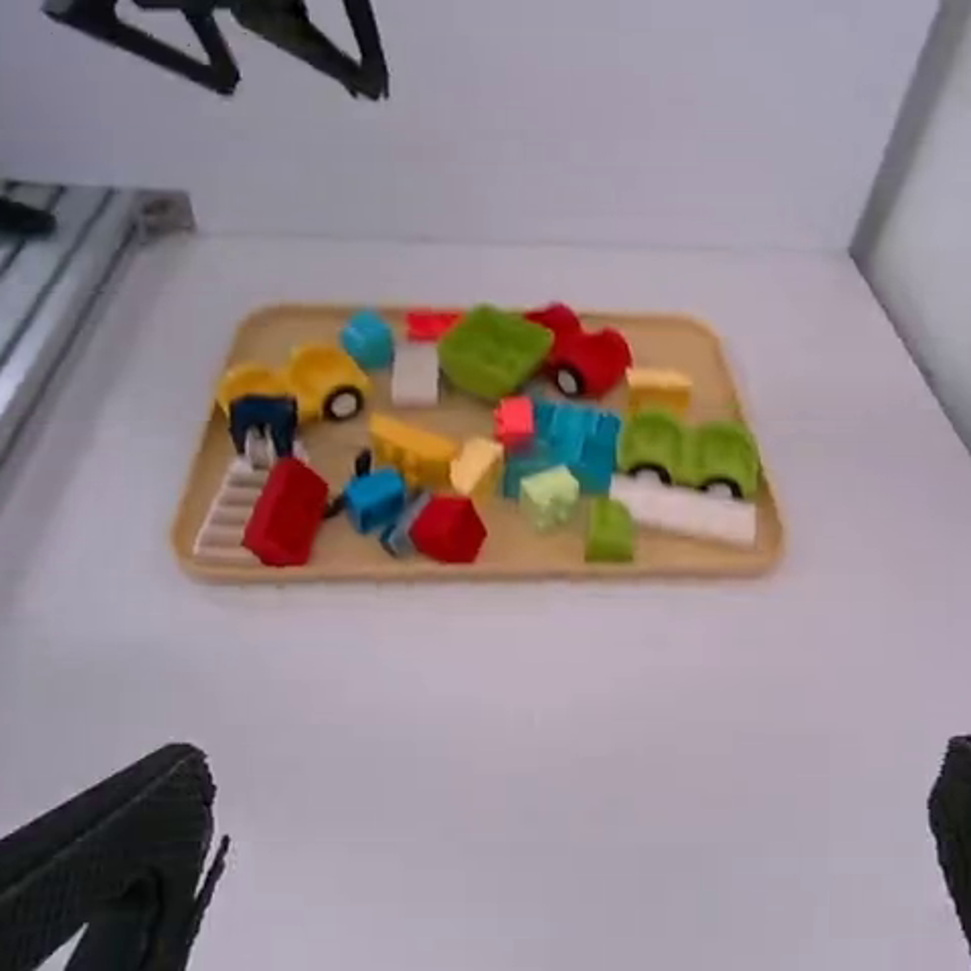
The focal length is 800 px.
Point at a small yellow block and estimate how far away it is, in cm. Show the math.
Pixel: (654, 389)
Endpoints: (627, 388), (691, 394)
Apparent span = sqrt((691 - 627)^2 + (394 - 388)^2) = 64 px
Physical span ≈ 4.7 cm
Depth = focal length * physical span / apparent span = 800 * 4.7 / 64 = 58.8 cm
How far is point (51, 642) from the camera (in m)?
0.423
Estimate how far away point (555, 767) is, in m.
0.403
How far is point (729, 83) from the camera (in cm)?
65.8
